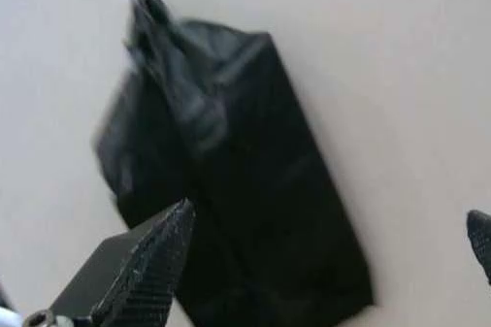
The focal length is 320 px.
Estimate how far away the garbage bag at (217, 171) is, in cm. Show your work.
Actual size ≈ 31.1 cm
Endpoints: (122, 213), (310, 132)
Size in the image = √((310 - 122)² + (213 - 132)²) = 205 px
Distance = focal length · actual size / size in the image = 320 · 31.1 / 205 = 48.5 cm
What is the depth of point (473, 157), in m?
0.444
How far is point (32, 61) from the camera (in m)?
0.566
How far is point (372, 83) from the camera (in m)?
0.452
